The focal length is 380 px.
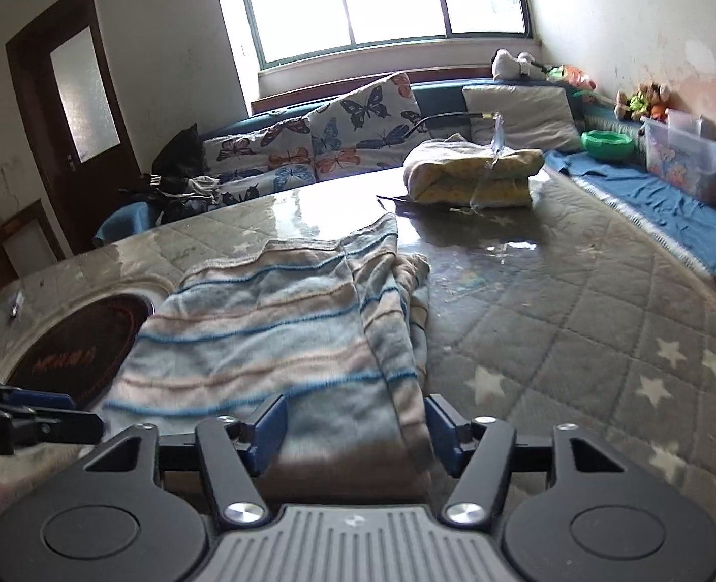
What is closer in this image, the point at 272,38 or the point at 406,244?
the point at 406,244

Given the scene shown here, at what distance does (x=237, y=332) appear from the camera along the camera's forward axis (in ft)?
0.782

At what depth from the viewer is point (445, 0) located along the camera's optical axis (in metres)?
2.113

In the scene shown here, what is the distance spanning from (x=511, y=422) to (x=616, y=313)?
124mm

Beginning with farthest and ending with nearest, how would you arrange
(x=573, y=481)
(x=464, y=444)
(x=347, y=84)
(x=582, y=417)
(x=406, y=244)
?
1. (x=347, y=84)
2. (x=406, y=244)
3. (x=582, y=417)
4. (x=464, y=444)
5. (x=573, y=481)

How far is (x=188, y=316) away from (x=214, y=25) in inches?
83.96

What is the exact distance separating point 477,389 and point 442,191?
10.03 inches

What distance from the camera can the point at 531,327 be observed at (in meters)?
0.227

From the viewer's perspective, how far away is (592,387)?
177mm

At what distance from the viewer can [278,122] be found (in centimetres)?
178.2

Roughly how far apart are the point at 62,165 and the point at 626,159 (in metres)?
3.528

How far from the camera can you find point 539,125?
1660 millimetres

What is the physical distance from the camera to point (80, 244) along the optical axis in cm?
228.7

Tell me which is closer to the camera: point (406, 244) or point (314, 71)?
point (406, 244)

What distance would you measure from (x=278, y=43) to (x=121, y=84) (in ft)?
3.803

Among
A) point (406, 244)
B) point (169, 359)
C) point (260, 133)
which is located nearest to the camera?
point (169, 359)

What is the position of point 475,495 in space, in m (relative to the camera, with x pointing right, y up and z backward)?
(0.022, -0.038, -0.060)

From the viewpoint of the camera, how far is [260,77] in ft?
7.546

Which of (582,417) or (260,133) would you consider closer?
(582,417)

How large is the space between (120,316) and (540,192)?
0.502m

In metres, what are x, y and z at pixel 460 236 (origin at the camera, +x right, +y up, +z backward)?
(0.097, 0.053, -0.349)

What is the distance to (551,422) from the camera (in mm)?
167

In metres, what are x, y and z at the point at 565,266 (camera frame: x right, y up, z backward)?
(0.169, 0.022, -0.276)
